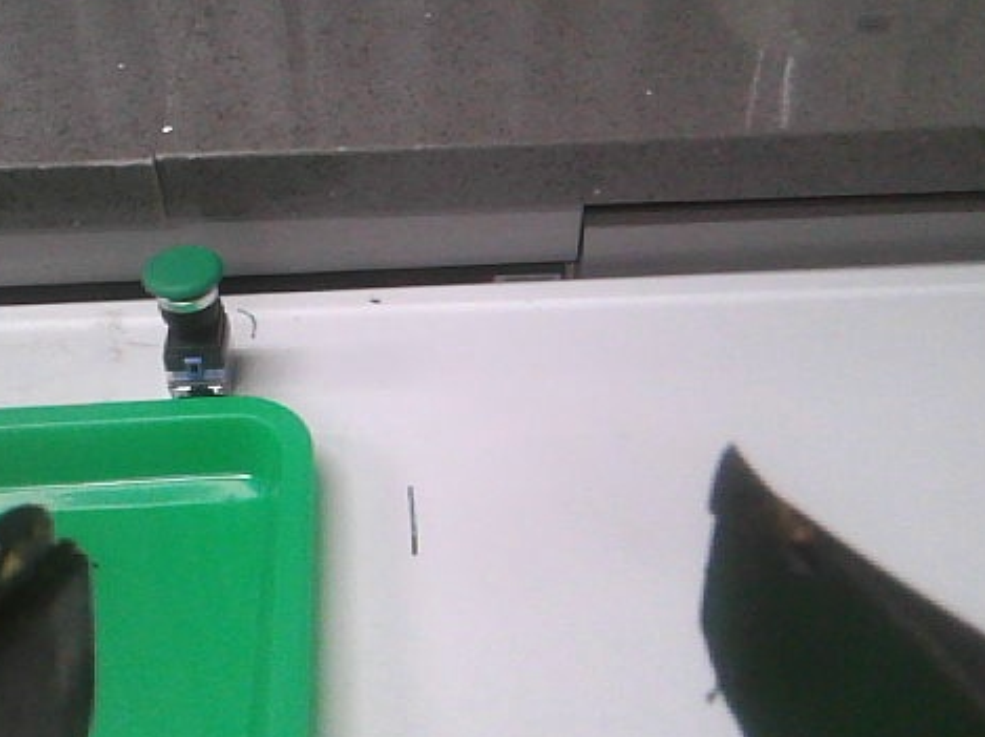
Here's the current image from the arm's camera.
<question>What lateral correction lines the TCP up with the green tray at 185,496 (centimeters)?</question>
<answer>left 8.8</answer>
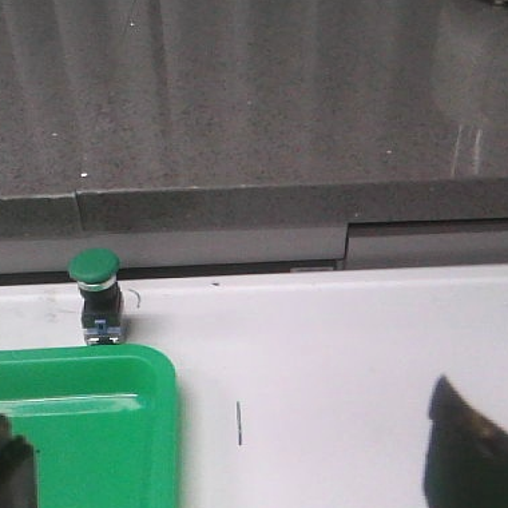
<question>What lateral correction lines the TCP up with the green tray at 95,408 (centimeters)?</question>
<answer>left 8.9</answer>
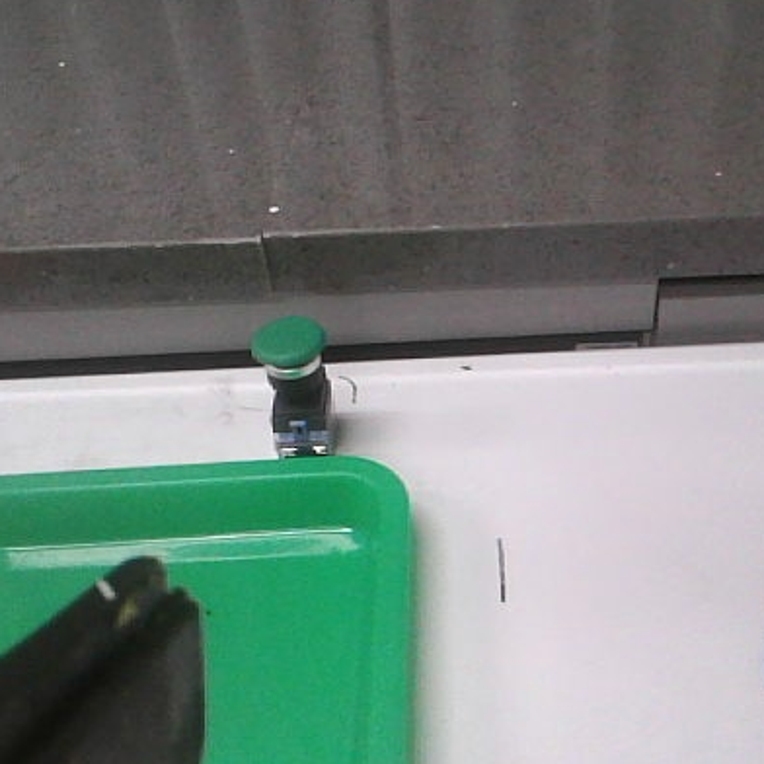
<question>What lateral correction lines the TCP up with the green tray at 293,548 (centimeters)?</question>
<answer>left 8.7</answer>
